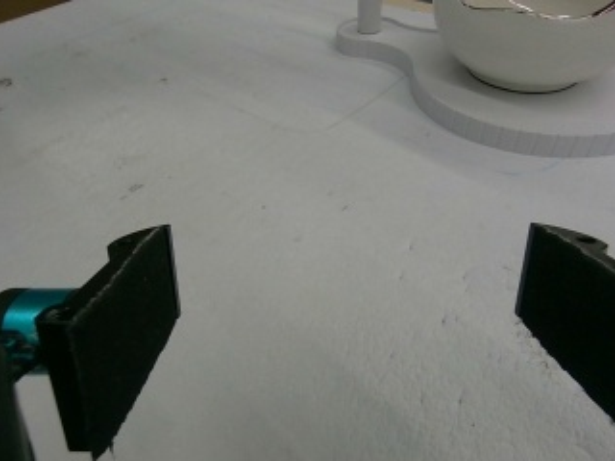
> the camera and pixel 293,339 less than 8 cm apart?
no
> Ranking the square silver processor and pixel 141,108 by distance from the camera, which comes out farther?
square silver processor not found
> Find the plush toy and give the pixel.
no plush toy visible
